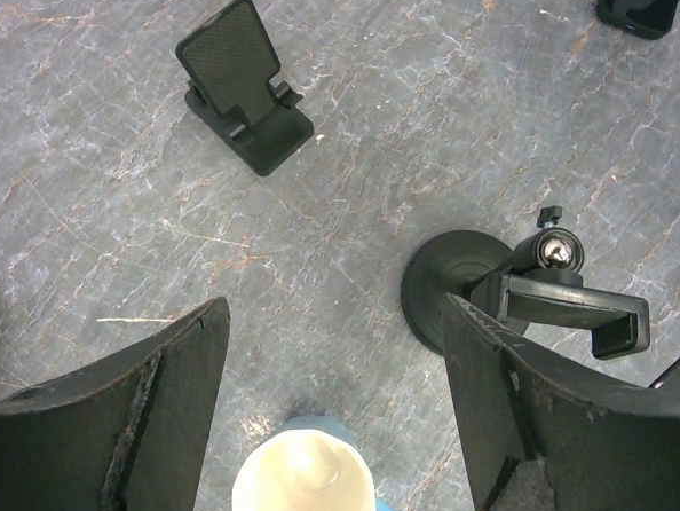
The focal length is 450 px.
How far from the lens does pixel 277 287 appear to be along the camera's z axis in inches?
15.46

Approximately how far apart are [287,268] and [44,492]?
335 millimetres

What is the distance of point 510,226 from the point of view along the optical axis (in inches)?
15.96

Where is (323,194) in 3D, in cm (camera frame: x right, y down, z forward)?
(-1.5, -5.6, 41.1)

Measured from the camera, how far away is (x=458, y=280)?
38.3 cm

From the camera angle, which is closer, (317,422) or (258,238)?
(317,422)

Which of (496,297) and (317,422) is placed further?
(317,422)

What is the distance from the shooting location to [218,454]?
1.194 ft

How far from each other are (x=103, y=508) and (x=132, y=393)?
0.019 meters

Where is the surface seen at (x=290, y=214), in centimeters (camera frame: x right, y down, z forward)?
(-4.5, -3.7, 40.6)

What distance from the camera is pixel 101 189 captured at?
41.1 cm

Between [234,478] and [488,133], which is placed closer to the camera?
[234,478]

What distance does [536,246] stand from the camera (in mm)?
223

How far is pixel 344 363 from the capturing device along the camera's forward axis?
37.9 cm

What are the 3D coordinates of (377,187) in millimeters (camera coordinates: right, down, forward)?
(34, -63, 412)

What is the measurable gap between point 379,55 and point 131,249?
0.300m

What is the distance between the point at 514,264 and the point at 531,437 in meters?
0.180

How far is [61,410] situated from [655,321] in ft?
1.485

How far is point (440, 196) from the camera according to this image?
1.348 ft

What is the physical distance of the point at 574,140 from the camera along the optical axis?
1.388 feet

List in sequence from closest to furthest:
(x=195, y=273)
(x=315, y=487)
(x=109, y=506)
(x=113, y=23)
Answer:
(x=109, y=506), (x=315, y=487), (x=195, y=273), (x=113, y=23)

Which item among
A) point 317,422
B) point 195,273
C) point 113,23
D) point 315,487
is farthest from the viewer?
point 113,23

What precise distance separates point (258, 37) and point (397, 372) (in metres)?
0.289
